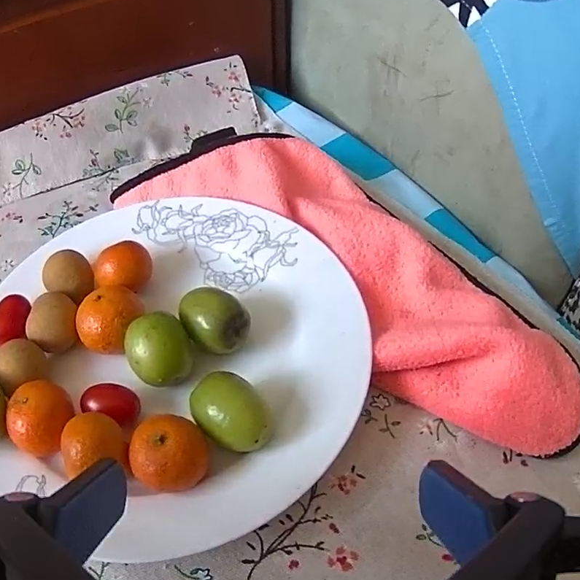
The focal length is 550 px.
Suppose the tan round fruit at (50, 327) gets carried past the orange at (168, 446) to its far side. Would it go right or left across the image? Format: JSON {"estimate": "right"}
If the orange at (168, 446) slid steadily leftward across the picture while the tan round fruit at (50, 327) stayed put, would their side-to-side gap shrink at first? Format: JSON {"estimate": "yes"}
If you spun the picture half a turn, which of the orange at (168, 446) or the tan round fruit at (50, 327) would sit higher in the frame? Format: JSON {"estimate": "the orange"}
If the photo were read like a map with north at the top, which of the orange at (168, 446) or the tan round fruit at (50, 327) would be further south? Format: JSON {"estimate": "the orange"}
